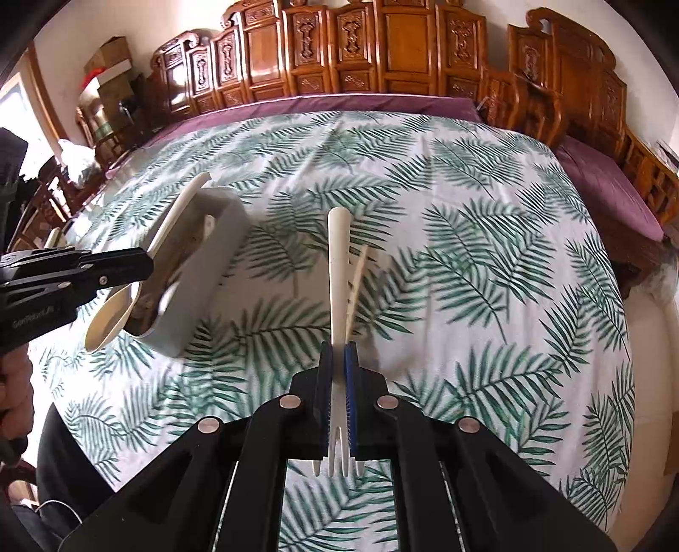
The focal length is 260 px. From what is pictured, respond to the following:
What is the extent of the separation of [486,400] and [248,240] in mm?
305

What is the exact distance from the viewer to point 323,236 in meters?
0.292

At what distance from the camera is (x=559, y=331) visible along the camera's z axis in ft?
0.626

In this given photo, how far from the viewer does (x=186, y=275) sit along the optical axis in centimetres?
22.0

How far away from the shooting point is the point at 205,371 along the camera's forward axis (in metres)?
0.218

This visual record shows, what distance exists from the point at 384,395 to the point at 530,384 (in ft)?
0.594

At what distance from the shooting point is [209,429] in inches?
2.48

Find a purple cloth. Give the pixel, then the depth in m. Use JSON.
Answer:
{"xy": [340, 104], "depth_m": 0.833}

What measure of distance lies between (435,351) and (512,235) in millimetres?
183

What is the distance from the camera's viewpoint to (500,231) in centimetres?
26.8

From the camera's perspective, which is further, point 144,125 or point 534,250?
point 144,125

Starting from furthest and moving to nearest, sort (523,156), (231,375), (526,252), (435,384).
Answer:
(523,156) > (526,252) > (231,375) > (435,384)

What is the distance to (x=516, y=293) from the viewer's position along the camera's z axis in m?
0.222

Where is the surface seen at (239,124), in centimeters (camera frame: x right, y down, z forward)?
(-26.8, -43.9, 57.3)

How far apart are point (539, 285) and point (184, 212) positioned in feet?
1.515

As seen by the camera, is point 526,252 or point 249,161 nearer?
point 526,252

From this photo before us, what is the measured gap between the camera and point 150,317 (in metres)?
0.247

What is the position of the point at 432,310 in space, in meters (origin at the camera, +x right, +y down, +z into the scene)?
(0.085, 0.022, 0.227)
